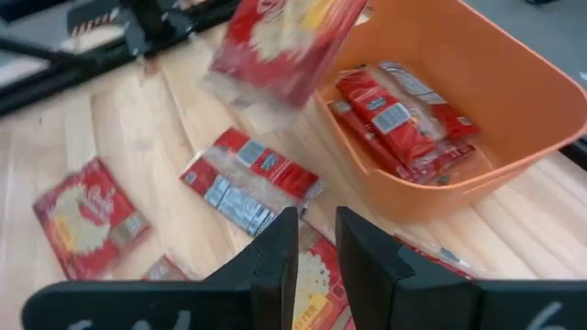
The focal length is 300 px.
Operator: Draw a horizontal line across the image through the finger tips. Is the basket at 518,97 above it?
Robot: Yes.
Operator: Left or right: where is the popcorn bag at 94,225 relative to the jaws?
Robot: Pretty sure it's left.
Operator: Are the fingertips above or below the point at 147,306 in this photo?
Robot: In the photo, the fingertips are above the point at 147,306.
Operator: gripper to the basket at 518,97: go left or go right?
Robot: The basket at 518,97? right.
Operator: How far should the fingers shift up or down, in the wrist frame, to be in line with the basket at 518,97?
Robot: Target offset 0.018 metres up.
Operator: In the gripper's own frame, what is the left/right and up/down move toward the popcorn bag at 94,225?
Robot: It's 0.259 metres left and 0.142 metres down.
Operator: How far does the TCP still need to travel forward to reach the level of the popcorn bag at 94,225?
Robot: Around 0.224 metres to go.
